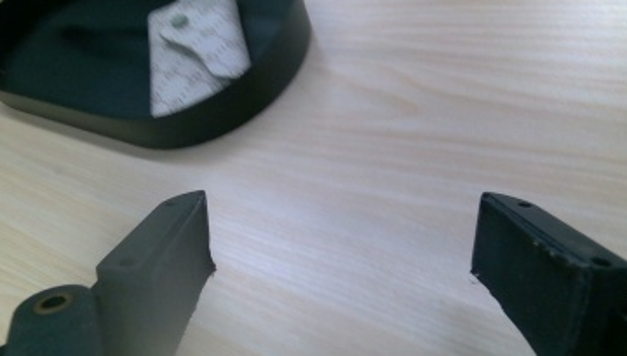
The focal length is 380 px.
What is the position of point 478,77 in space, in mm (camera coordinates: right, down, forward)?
(82, -50, 191)

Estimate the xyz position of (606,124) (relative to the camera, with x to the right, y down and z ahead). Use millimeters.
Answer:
(124, -22, 162)

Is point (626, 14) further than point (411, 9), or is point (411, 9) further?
point (411, 9)

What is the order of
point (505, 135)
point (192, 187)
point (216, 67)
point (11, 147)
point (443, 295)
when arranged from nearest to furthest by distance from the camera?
point (443, 295) → point (505, 135) → point (192, 187) → point (216, 67) → point (11, 147)

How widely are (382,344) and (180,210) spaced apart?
0.311 feet

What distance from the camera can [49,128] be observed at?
0.864 feet

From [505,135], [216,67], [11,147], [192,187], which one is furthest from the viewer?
[11,147]

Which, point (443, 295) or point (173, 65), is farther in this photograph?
point (173, 65)

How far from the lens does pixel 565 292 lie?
6.8 centimetres

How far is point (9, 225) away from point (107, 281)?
8.66 inches

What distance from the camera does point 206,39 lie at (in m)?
0.238

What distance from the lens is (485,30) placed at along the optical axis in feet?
0.674

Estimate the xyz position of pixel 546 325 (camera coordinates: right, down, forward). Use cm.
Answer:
(4.6, 2.9, 7.3)

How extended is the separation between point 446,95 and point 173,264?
0.160 metres

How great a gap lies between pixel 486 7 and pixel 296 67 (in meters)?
0.110

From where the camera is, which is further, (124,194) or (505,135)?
(124,194)

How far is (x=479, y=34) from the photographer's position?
0.674 feet

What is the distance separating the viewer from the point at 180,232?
0.079m

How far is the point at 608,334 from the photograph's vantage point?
0.066 metres

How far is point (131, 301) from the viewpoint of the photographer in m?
0.064

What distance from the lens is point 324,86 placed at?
0.704ft

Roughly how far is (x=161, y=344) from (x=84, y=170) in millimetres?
202

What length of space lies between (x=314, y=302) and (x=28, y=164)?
0.726ft
